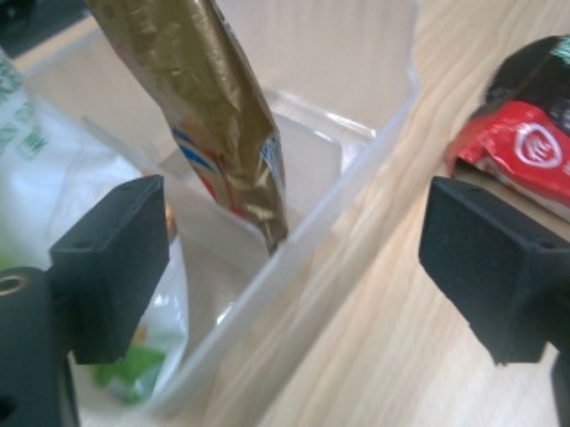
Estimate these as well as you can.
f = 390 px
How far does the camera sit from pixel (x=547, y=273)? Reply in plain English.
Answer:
The depth is 72 millimeters.
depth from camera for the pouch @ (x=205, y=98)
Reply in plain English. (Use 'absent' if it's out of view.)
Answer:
It's 124 millimeters away.
